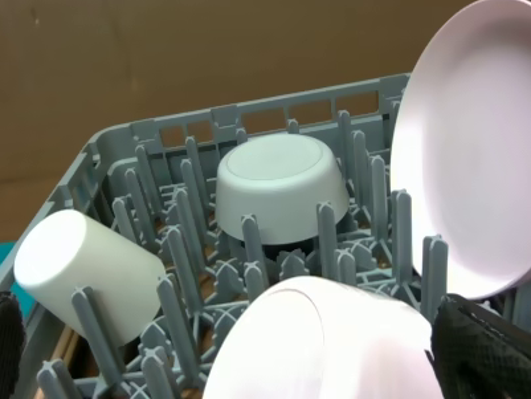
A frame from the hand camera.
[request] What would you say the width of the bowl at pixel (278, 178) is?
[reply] 104 mm
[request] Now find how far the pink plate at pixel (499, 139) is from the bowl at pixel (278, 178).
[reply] 146 mm
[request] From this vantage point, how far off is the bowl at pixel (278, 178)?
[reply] 320 mm
